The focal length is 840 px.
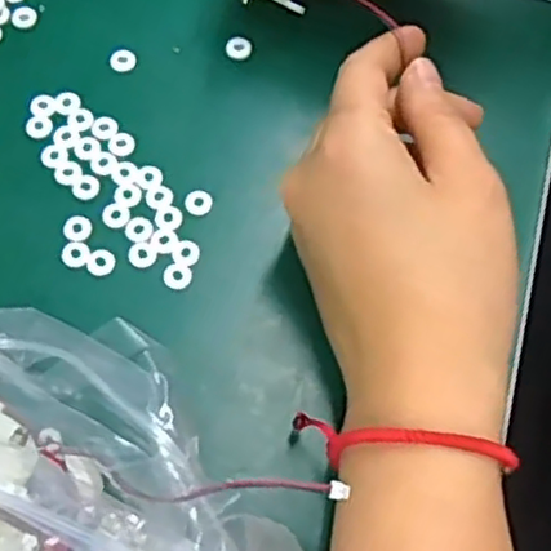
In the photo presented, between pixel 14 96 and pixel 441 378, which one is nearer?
pixel 441 378

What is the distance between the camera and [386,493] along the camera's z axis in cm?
24.6

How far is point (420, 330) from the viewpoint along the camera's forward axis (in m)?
0.255

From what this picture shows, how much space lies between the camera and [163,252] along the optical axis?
0.327 meters

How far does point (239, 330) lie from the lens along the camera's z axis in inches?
12.57

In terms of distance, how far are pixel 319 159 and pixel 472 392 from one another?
87mm

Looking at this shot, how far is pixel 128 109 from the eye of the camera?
351 millimetres

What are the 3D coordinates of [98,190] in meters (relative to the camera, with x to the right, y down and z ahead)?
(-0.072, -0.035, 0.335)

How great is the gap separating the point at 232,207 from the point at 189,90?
0.059m

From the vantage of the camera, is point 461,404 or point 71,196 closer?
point 461,404

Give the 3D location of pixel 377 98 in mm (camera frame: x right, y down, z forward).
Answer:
(34, -60, 282)

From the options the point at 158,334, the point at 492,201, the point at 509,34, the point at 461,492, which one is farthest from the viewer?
the point at 509,34

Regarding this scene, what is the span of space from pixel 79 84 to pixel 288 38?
0.095 meters

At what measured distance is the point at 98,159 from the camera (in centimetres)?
34.0

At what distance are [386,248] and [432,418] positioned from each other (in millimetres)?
52

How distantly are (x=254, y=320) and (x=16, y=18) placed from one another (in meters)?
0.176

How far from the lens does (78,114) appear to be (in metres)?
0.347

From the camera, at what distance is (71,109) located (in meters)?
0.348

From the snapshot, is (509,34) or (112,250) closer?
(112,250)

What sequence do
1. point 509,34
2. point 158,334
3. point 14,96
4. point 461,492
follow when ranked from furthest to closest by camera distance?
point 509,34 > point 14,96 > point 158,334 > point 461,492

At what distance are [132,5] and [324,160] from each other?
15.3 centimetres

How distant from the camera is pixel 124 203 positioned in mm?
334

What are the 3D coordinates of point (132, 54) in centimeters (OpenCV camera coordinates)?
(-6.3, -9.7, 36.0)
